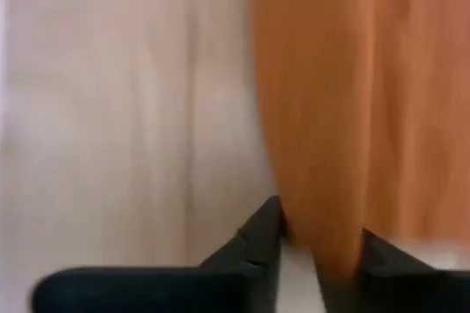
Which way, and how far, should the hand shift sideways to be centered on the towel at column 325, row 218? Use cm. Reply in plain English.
Approximately 0.7 centimeters to the right.
